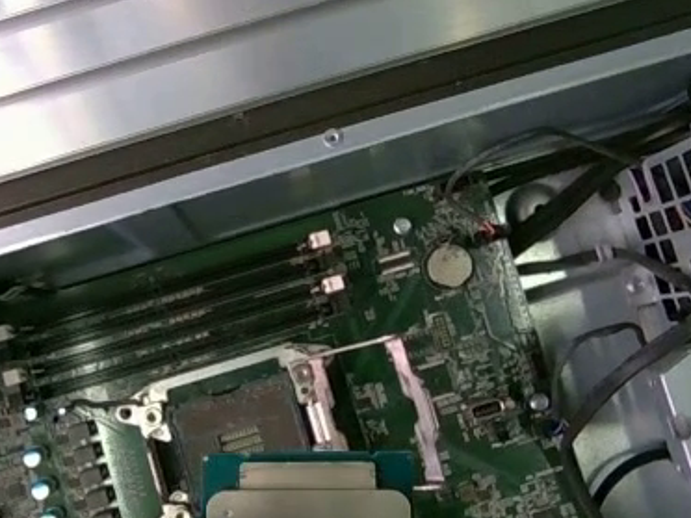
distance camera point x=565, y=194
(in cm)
Close to 36.3 cm.

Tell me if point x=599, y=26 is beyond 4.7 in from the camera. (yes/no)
yes

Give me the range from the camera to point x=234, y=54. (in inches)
Somewhere near 14.6 in.

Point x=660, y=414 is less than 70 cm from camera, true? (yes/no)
yes

